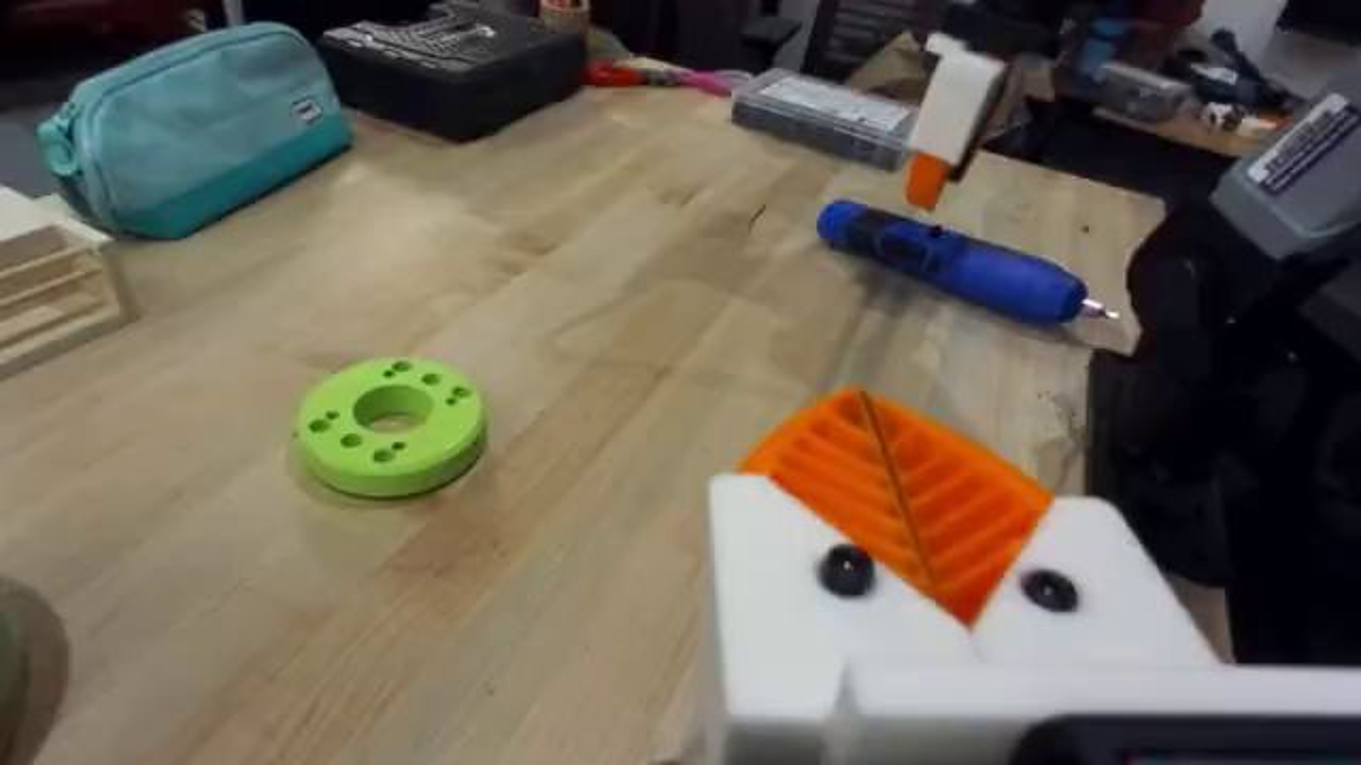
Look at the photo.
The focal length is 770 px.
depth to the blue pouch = 53.3 centimetres
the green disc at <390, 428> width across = 8.7 centimetres
